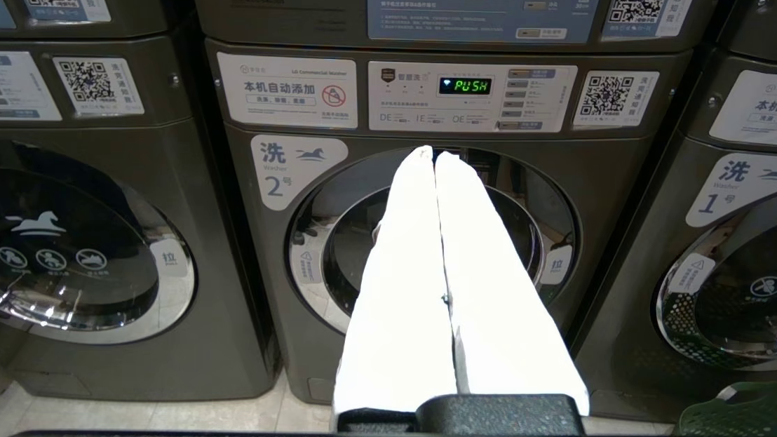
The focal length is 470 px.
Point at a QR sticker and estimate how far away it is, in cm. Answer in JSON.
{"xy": [97, 78], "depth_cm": 63.7}
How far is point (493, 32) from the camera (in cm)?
57.9
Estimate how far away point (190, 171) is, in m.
0.758
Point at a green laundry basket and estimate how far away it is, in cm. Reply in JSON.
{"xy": [757, 410], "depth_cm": 101.5}
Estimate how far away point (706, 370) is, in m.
1.011
